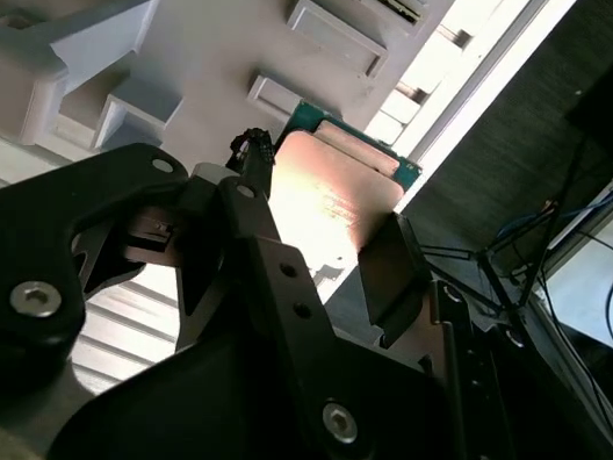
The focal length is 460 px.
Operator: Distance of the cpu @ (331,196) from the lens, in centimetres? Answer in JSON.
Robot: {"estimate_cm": 15}
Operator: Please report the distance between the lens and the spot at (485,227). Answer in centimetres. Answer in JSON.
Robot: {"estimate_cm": 134}
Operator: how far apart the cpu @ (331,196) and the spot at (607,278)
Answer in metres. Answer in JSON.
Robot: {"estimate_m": 1.40}
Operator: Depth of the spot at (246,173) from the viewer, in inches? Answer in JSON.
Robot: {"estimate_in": 5}
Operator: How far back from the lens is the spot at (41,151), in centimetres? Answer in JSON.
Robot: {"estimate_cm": 30}
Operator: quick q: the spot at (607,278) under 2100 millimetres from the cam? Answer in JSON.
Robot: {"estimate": true}
